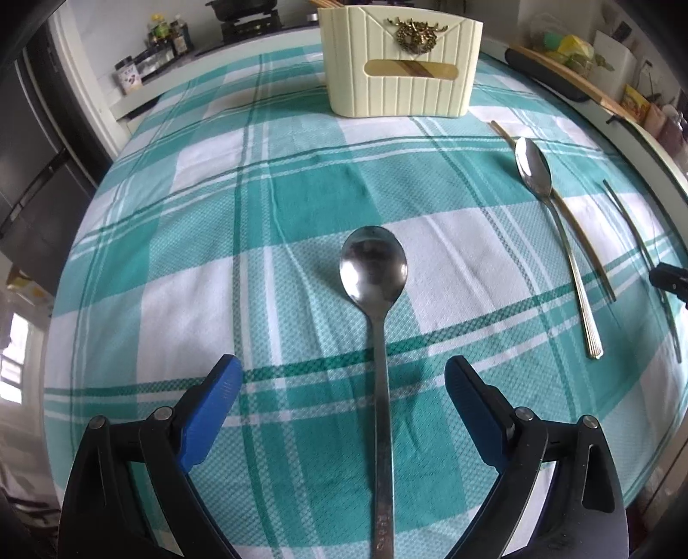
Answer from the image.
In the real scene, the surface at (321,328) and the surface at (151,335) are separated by 0.115 meters, point to point.
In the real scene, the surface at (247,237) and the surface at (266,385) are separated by 0.098 meters, point to point.
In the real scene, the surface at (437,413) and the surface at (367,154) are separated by 0.197 meters, point to point.
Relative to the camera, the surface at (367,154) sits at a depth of 0.205 meters.
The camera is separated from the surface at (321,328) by 0.137 meters.
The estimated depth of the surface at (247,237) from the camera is 0.170 meters.
